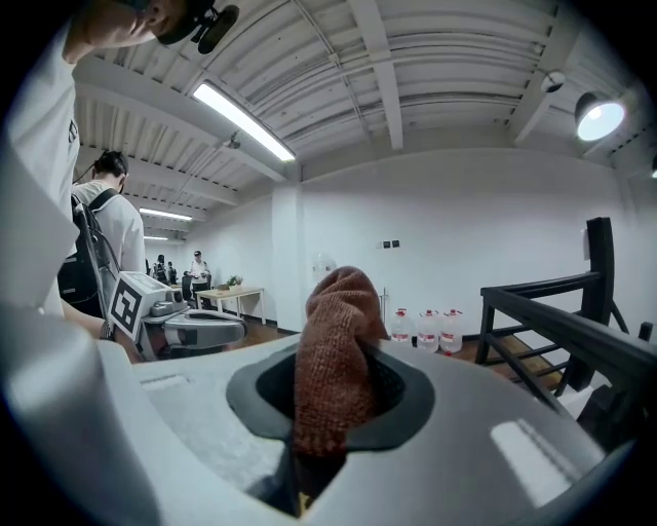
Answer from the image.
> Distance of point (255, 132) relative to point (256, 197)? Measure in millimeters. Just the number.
1980
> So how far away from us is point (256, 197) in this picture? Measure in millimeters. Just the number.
2857
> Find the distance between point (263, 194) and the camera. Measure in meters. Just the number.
2.771
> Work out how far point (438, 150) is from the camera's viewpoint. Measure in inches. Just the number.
60.4
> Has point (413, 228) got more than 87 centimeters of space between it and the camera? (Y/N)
Y.
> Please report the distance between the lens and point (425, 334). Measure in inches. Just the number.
60.7
